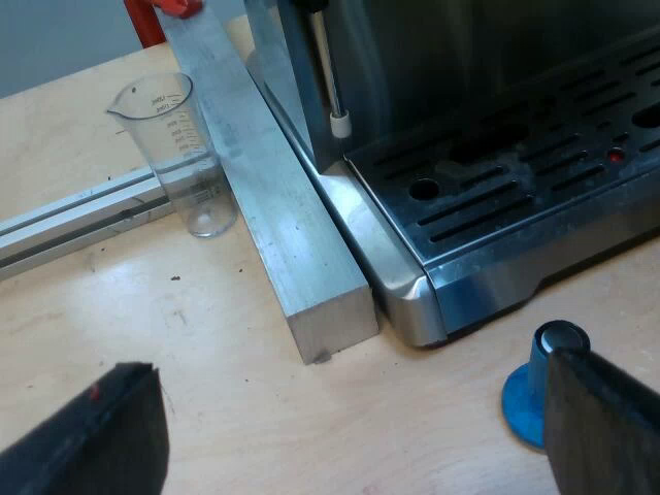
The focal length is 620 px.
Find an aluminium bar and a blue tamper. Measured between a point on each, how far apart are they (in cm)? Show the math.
Aluminium bar: pixel (279, 217), depth ≈ 40.0 cm
Blue tamper: pixel (521, 403), depth ≈ 32.8 cm
Difference in the image plane ≈ 16.8 cm
Depth difference = 40.0 − 32.8 = 7.2 cm
Total distance = √(difference in the image plane² + depth difference²) = √(16.8² + 7.2²) = 18.3 cm
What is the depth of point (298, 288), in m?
0.359
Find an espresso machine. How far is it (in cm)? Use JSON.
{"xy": [495, 206], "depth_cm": 36.7}
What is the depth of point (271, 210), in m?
0.405
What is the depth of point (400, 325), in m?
0.362
